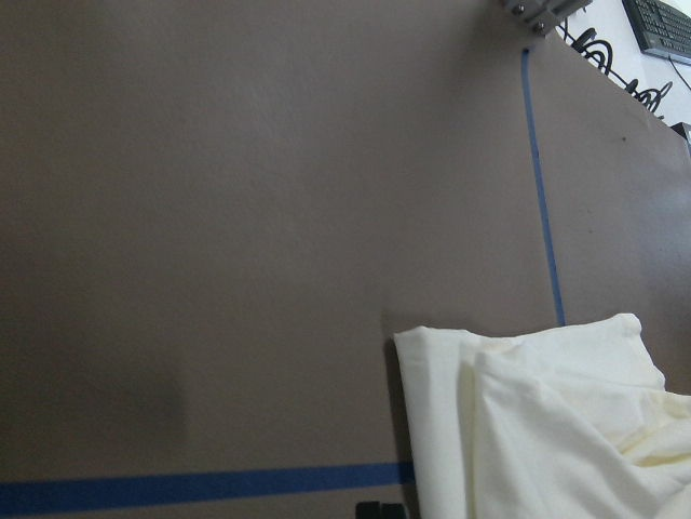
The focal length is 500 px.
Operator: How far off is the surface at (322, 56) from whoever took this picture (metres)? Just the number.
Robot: 0.296
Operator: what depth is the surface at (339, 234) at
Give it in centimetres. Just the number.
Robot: 26.9
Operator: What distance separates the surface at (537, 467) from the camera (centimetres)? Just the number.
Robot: 29.5
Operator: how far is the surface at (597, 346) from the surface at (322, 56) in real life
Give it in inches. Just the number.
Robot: 12.0
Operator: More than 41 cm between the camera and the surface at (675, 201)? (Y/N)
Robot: Y
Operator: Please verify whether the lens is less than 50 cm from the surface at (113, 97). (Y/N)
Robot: Y
